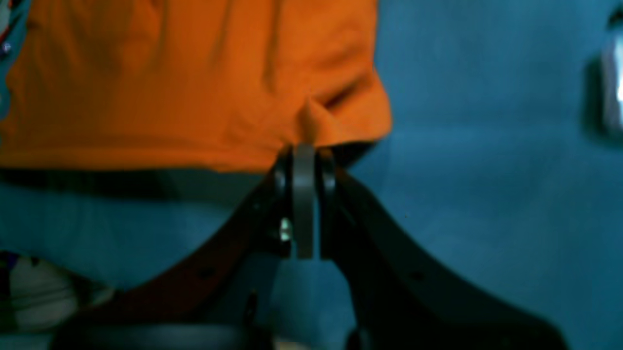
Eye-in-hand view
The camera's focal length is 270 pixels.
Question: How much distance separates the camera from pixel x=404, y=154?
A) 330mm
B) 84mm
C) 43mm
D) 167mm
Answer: D)

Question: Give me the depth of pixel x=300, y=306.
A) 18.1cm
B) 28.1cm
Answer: A)

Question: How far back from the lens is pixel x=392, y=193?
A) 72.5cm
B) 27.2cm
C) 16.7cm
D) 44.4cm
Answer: C)

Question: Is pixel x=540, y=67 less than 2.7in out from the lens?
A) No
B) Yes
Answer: A)

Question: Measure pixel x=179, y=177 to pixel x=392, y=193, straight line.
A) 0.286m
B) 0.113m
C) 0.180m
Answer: C)

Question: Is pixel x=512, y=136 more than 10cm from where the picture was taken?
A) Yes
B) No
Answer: A)

